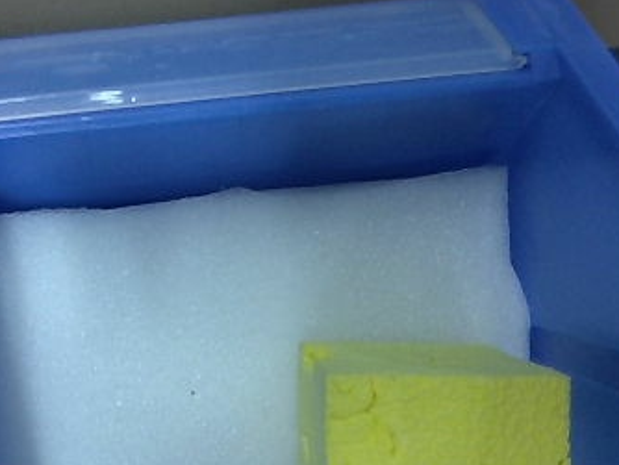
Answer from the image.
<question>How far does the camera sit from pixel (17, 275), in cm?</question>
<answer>roughly 25.6 cm</answer>
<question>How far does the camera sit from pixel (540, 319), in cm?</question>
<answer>roughly 27.0 cm</answer>
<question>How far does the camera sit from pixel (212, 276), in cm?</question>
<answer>roughly 26.5 cm</answer>
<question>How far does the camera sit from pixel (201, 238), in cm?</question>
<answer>roughly 26.5 cm</answer>
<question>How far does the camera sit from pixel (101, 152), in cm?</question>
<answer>roughly 23.6 cm</answer>
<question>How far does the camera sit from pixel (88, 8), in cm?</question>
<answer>roughly 28.8 cm</answer>
